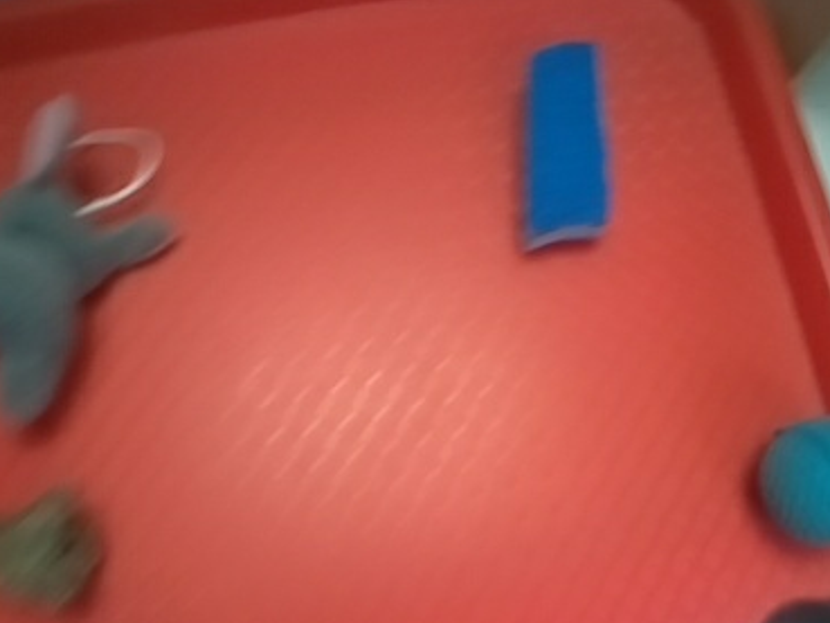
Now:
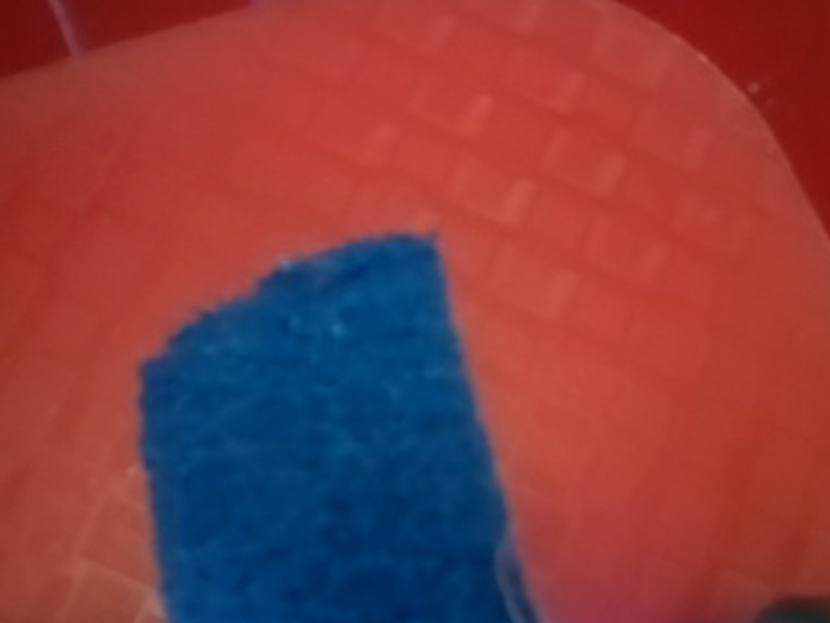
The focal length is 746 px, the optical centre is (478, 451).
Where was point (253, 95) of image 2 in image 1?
[549, 7]
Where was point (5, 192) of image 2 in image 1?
[481, 22]
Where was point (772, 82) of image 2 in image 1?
[702, 22]
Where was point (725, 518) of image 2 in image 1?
[666, 138]
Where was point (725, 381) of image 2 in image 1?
[673, 103]
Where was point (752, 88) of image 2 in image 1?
[697, 24]
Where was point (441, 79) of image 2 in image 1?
[602, 10]
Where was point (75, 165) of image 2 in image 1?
[500, 18]
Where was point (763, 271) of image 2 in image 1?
[690, 76]
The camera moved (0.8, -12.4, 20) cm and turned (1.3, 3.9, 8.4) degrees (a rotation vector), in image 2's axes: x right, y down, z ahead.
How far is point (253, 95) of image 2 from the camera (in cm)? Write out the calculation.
Match in image 1: (549, 7)
Lens distortion: too large to triangulate
Depth by eye ≈ 7.9 cm
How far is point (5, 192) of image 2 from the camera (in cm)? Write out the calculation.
Match in image 1: (481, 22)
Lens distortion: too large to triangulate
Depth by eye ≈ 7.3 cm
